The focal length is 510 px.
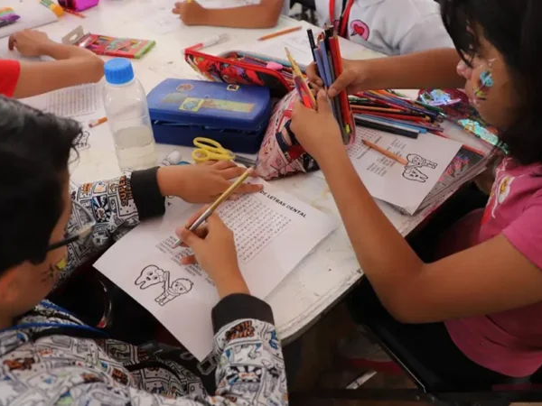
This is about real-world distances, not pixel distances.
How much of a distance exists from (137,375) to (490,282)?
21.3 inches

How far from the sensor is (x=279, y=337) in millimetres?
710

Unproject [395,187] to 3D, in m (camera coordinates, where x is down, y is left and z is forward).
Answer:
(-0.03, -0.22, 0.91)

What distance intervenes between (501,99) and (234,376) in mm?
523

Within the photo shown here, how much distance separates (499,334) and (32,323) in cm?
72

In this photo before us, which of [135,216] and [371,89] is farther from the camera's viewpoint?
[371,89]

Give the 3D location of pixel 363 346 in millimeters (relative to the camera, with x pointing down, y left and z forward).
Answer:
(398, -257, 1423)

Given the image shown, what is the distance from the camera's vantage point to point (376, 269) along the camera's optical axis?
76 cm

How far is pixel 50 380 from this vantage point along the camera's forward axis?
55 cm

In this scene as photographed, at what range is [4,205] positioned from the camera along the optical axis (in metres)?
0.50

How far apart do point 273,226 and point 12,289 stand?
405 millimetres

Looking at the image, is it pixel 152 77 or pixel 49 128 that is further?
pixel 152 77

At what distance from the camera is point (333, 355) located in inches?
57.6

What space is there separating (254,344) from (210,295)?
4.2 inches

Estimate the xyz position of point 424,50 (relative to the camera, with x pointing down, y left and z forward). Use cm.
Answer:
(-36, -36, 121)

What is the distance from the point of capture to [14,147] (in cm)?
51

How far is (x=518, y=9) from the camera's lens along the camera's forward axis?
2.01ft

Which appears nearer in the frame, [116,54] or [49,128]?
[49,128]

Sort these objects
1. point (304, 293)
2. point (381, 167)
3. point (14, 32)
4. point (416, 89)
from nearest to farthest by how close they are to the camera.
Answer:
point (304, 293), point (381, 167), point (416, 89), point (14, 32)

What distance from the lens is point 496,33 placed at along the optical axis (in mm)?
650

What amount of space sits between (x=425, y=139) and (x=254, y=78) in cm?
36

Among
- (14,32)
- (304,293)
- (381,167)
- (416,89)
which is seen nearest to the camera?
(304,293)

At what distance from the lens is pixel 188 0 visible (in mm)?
1452
